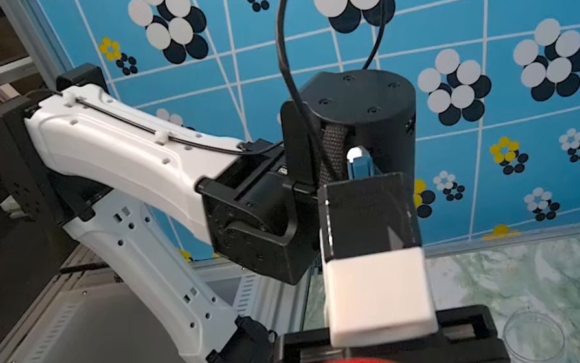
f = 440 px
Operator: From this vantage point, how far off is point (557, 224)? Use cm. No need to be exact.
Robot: Roughly 70 centimeters.
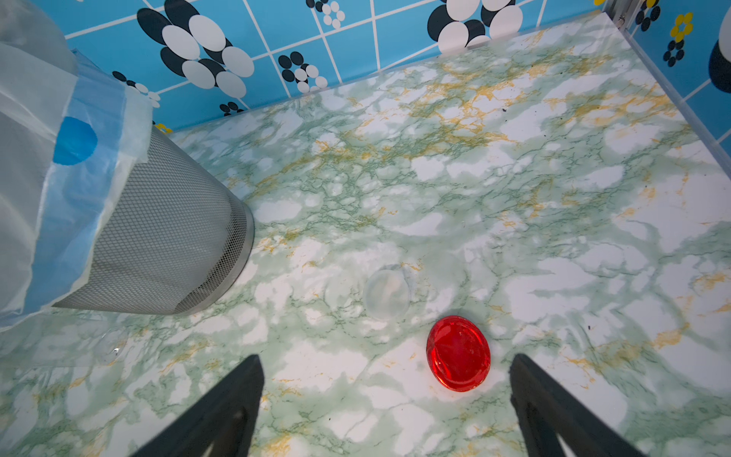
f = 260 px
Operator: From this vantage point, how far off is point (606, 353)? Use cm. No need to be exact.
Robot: Roughly 24 centimeters.
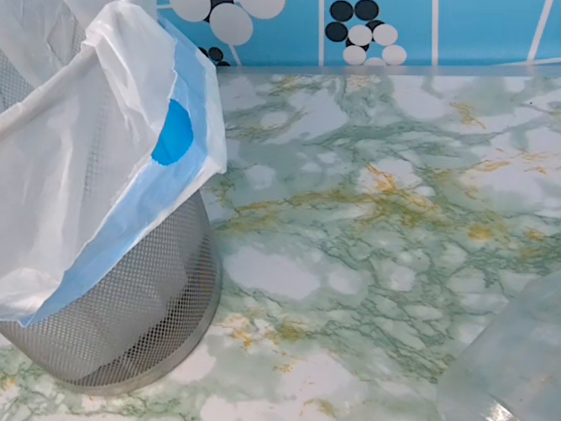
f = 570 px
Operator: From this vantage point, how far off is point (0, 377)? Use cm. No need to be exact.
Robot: Roughly 46 centimeters.
